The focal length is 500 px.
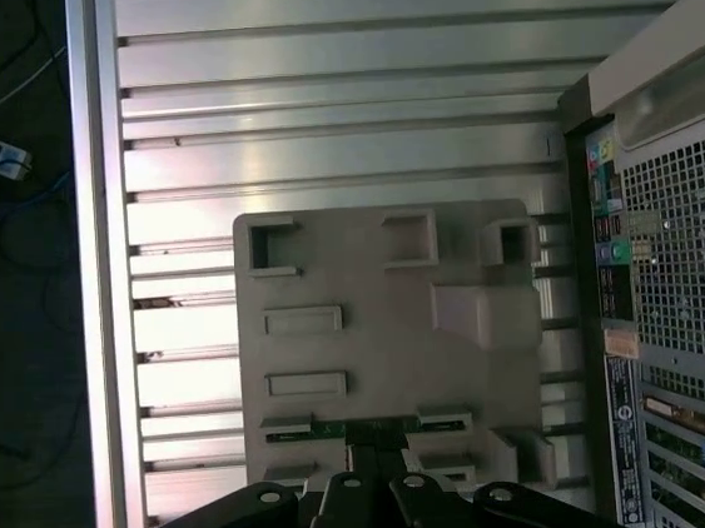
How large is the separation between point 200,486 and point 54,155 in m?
1.08

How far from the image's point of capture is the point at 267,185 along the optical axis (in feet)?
1.21

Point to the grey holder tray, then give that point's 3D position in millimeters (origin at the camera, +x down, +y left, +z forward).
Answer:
(382, 328), at (46, -22, 359)

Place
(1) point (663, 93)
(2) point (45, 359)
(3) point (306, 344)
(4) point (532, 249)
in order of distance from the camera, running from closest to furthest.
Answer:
(1) point (663, 93) < (4) point (532, 249) < (3) point (306, 344) < (2) point (45, 359)

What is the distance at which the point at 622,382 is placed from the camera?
35.5 centimetres

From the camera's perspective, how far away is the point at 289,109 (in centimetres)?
37.0

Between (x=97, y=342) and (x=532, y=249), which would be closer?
(x=532, y=249)

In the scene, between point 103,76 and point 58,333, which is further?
point 58,333

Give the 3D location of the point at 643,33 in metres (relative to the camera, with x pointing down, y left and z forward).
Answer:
(-0.124, -0.156, 0.265)

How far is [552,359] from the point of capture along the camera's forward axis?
1.222 feet

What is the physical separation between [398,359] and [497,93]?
0.703 ft

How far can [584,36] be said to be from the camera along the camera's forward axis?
1.242ft

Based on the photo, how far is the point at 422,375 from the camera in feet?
1.18

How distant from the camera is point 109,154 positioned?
0.36 m

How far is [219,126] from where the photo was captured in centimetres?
36.8

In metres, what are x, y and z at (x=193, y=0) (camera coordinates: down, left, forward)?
(-0.200, 0.120, 0.368)

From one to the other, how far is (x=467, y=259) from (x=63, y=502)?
1.21 meters

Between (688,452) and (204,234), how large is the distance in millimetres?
346

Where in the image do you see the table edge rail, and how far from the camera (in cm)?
[92,265], 35.8 cm
